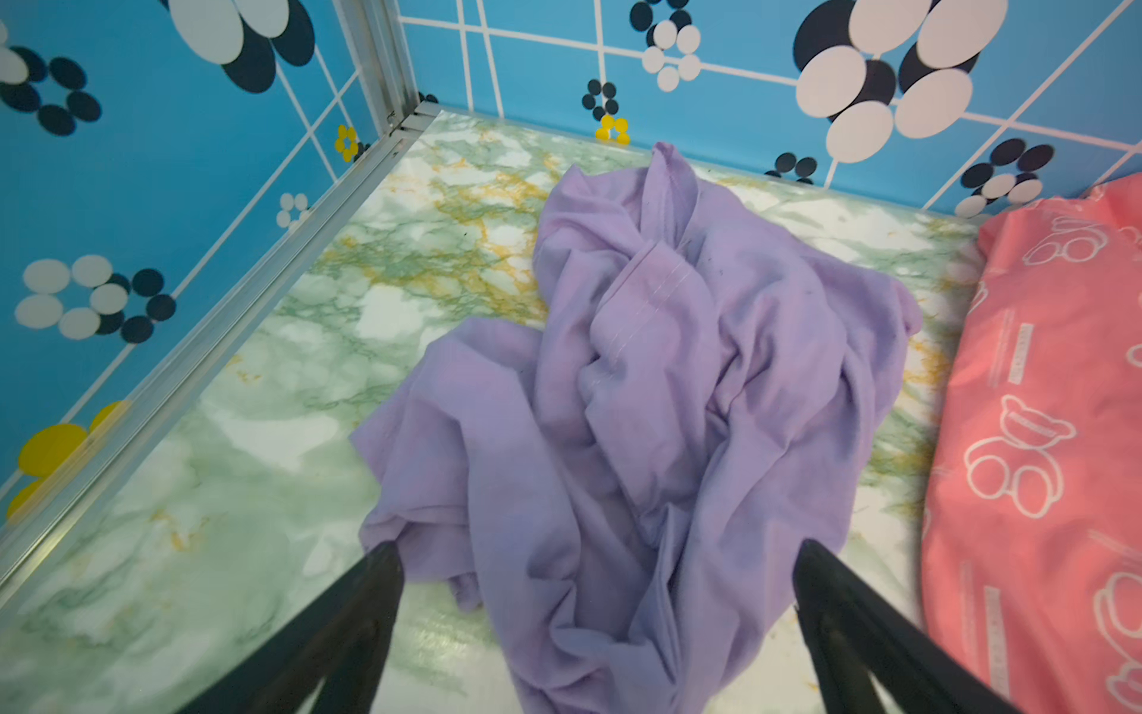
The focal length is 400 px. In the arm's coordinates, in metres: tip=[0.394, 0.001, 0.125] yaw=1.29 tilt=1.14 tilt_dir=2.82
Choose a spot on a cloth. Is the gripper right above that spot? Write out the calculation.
Cloth: pixel (612, 464)
Going straight down, the gripper lands at: (569, 609)
Error right in the picture ≈ 0.017 m
Error up in the picture ≈ 0.052 m
Picture right, in the arm's axes = (cos(yaw), sin(yaw)) = (cos(1.29), sin(1.29)) = (0.277, 0.961)
Picture up, in the arm's axes = (-sin(yaw), cos(yaw)) = (-0.961, 0.277)
Move = error right × picture right + error up × picture up = 0.017 × (0.277, 0.961) + 0.052 × (-0.961, 0.277) = (-0.045, 0.031) m
Target = tip + move = (0.394, 0.001) + (-0.045, 0.031) = (0.349, 0.032) m
Distance to move = √((-0.045)² + 0.031²) = 0.055 m
Lined up (within 0.02 m)? 0.055 ≥ 0.02, so no
